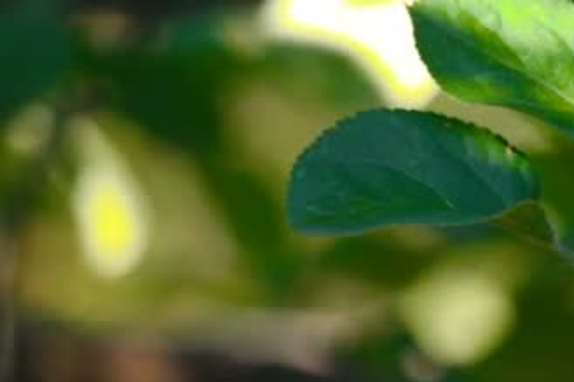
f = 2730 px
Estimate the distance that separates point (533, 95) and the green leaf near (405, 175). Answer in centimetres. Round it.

3

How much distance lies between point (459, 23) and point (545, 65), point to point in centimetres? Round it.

2

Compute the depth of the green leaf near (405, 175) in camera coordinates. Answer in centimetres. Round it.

49

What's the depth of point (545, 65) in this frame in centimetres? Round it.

50

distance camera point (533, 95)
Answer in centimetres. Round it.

50

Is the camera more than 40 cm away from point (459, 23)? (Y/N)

Y

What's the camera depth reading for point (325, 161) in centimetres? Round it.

49

